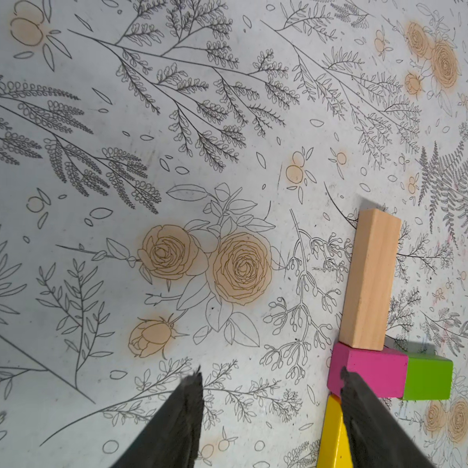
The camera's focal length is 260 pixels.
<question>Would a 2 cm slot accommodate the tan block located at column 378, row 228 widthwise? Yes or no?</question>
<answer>no</answer>
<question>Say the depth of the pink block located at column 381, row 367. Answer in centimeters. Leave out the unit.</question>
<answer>18</answer>
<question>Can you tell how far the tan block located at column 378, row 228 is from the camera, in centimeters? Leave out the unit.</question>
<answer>18</answer>
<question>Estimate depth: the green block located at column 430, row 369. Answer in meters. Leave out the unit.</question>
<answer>0.20</answer>
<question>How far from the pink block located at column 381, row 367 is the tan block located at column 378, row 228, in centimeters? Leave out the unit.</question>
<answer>9</answer>
